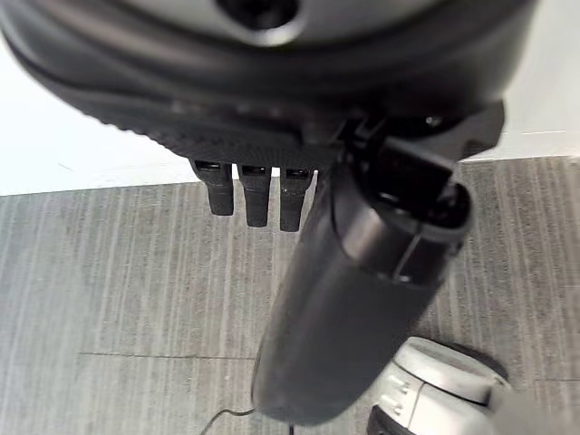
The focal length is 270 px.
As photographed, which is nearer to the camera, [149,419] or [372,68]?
[372,68]

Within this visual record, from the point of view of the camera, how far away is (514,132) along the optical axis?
51.1 cm

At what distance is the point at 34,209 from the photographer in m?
0.822

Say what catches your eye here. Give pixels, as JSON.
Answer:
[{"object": "grey wood floor", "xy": [110, 273]}]

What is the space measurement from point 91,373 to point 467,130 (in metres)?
0.885

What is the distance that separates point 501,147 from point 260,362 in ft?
2.167

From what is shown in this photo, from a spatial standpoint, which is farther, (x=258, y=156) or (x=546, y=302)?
(x=546, y=302)

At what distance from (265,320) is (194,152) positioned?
0.590 metres

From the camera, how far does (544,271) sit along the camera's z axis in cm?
53.9

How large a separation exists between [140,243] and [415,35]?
81.6 cm

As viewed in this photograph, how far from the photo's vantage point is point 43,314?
0.726 meters

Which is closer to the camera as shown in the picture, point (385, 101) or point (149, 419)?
point (385, 101)

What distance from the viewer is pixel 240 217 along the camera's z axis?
0.690 metres

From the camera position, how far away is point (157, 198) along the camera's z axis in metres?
0.750

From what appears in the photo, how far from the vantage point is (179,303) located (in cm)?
66.5

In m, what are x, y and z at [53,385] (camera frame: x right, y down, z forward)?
(-0.603, 0.385, 0.668)

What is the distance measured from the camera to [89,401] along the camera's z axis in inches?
25.22

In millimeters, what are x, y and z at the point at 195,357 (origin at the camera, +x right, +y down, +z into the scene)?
(-239, 293, 627)
